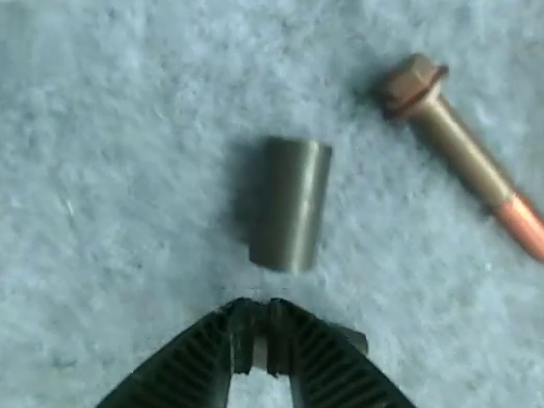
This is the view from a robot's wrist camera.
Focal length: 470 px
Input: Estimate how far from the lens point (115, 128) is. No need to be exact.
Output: 126 millimetres
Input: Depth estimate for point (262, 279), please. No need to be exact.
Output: 134 millimetres
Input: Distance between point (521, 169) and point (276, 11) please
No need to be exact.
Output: 82 millimetres
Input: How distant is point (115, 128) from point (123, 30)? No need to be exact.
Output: 24 millimetres
